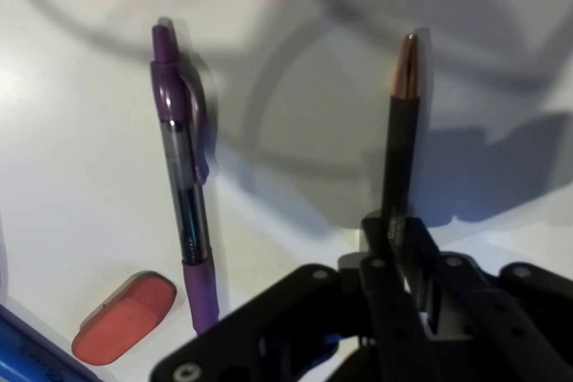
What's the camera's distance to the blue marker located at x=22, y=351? 193 mm, roughly.
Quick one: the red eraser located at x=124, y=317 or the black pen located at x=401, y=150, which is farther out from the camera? That's the red eraser.
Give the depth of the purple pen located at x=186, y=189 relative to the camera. Maybe 159 mm.
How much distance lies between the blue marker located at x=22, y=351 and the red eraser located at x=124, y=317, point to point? roughly 55 mm
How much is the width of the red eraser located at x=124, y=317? Close to 24 mm.
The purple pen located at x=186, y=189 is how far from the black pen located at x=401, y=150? My estimate is 85 mm.
